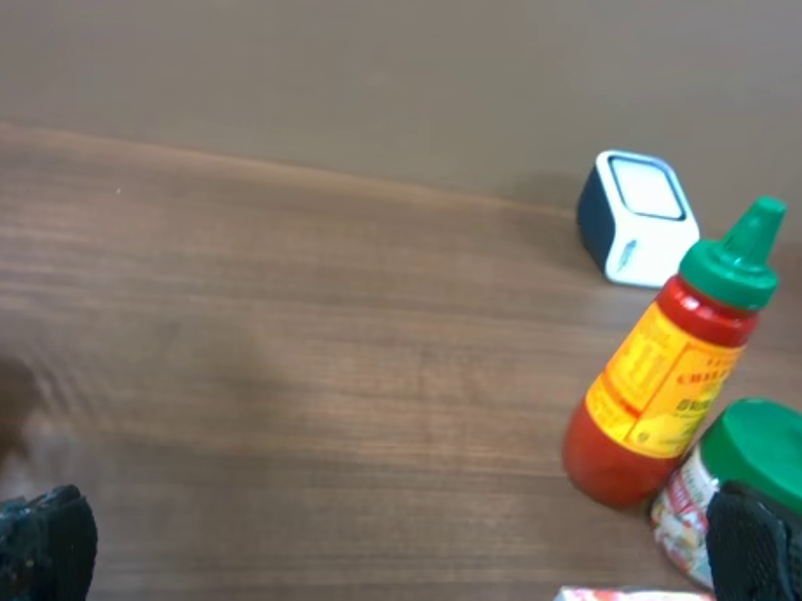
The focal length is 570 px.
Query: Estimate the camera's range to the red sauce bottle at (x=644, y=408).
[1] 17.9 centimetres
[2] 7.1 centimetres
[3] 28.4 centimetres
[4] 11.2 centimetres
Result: [3] 28.4 centimetres
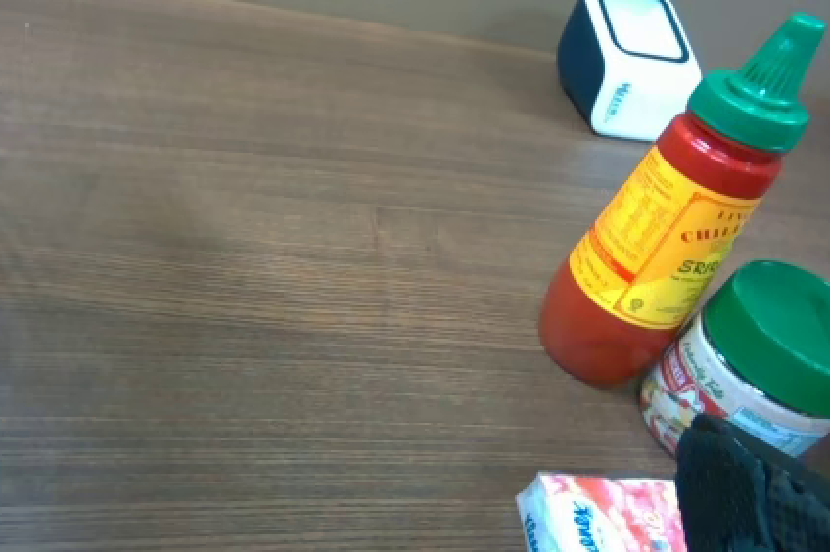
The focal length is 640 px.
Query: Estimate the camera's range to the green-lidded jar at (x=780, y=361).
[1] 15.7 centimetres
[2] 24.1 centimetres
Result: [2] 24.1 centimetres
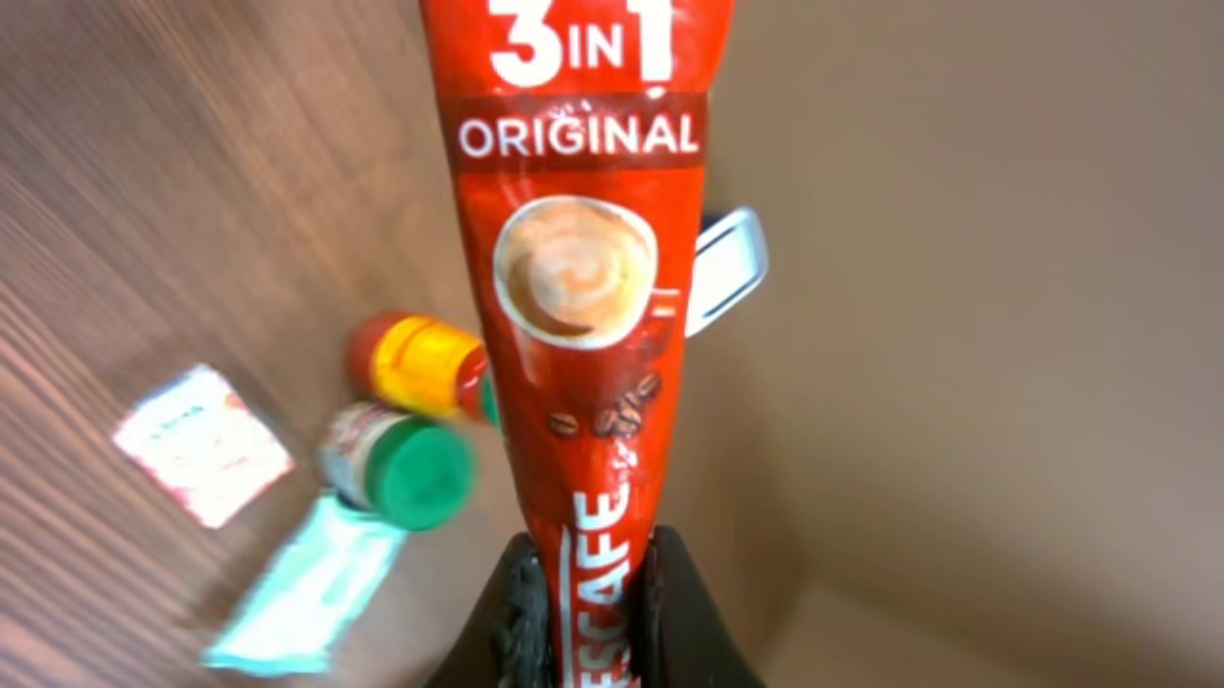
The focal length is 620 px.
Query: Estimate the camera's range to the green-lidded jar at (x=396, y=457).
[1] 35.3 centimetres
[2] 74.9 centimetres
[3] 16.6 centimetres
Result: [1] 35.3 centimetres
